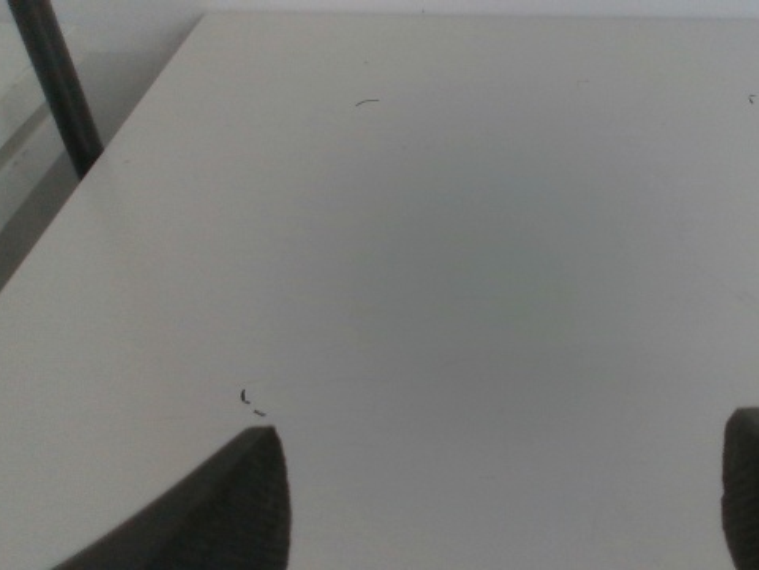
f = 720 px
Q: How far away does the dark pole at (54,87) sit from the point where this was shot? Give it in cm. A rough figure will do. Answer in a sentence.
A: In this image, the depth of the dark pole at (54,87) is roughly 38 centimeters.
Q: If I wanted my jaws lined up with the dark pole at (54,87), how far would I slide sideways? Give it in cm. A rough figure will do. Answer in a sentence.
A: The TCP must translate sideways to align with the dark pole at (54,87), by 23 centimeters left.
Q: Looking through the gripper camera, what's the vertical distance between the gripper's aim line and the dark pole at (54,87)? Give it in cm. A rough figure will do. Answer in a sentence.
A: Relative to where the jaws point in the wrist view, the dark pole at (54,87) is 3 centimeters up.
